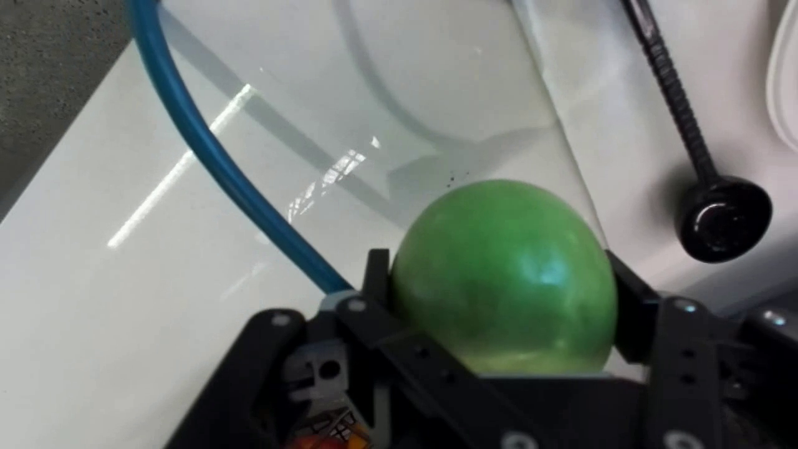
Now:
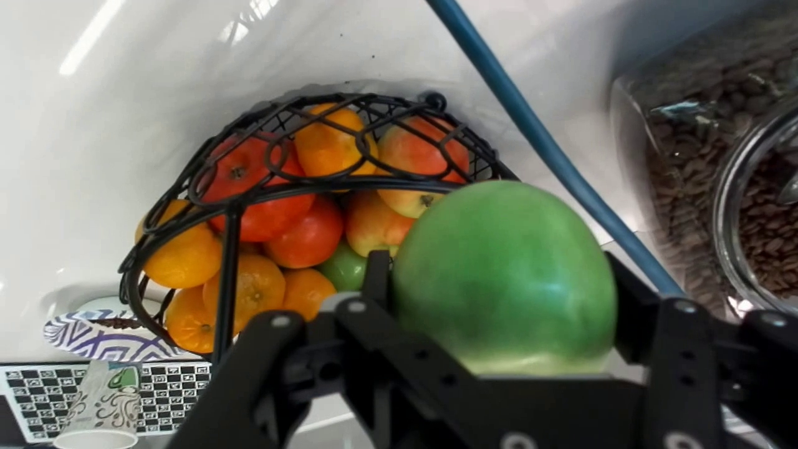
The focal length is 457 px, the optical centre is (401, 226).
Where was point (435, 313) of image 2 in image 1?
moved
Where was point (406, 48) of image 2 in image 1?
hidden
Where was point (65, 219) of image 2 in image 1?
out of view
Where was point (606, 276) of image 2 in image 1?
on the gripper
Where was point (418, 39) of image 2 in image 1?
hidden
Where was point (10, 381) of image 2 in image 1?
out of view
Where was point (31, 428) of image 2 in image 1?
out of view
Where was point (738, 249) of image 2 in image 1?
out of view
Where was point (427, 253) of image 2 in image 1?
moved
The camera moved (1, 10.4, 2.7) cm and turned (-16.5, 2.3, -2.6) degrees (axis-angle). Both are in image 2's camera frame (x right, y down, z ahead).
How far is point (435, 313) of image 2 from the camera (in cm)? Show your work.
Same point in image 1: it moved, so can't triangulate
Estimated depth ≈ 13.0 cm
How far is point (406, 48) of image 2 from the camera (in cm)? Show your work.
Same point in image 1: hidden, so can't triangulate
Estimated depth ≈ 27.5 cm
